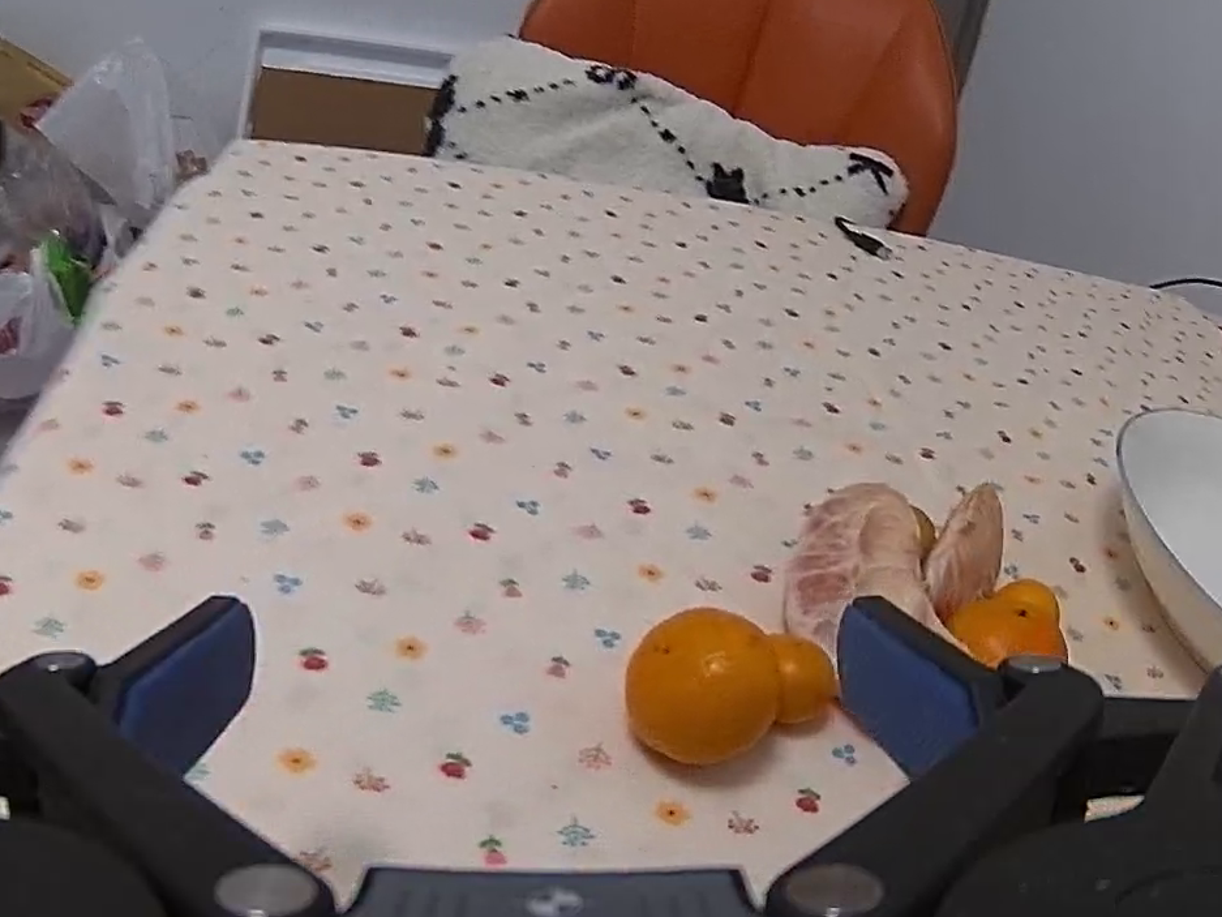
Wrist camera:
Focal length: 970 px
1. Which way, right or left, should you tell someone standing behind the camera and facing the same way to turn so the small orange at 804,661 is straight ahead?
right
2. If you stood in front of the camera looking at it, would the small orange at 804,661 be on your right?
no
